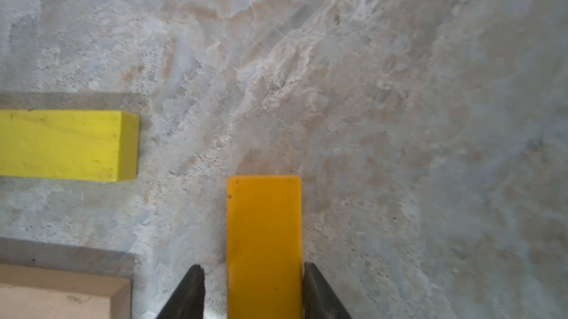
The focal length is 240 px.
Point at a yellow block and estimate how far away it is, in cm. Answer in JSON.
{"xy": [264, 203], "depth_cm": 8.9}
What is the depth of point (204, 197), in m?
0.115
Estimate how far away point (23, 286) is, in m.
0.109
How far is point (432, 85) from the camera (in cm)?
10.4
